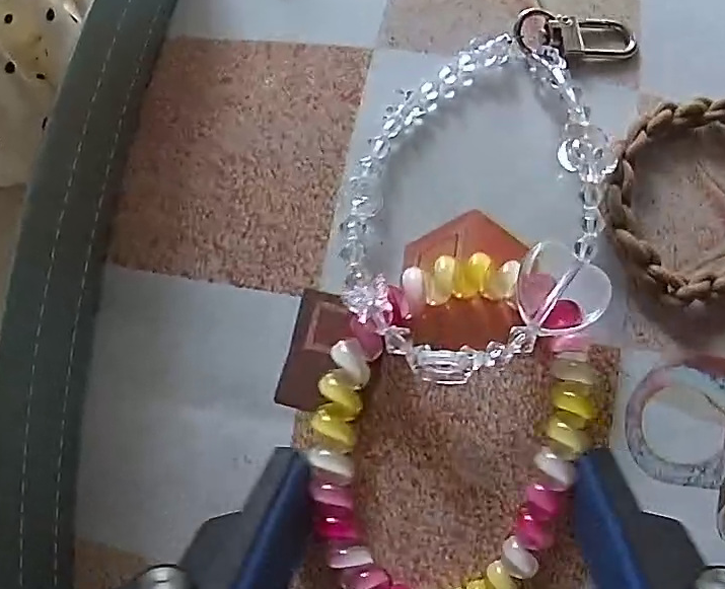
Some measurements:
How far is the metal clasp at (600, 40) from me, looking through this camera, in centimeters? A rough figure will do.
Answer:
14 centimeters
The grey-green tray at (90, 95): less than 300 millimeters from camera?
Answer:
Yes
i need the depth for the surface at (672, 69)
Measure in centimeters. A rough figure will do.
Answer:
14 centimeters
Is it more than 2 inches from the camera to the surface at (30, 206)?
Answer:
Yes
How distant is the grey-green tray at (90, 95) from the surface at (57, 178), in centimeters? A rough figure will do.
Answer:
2 centimeters
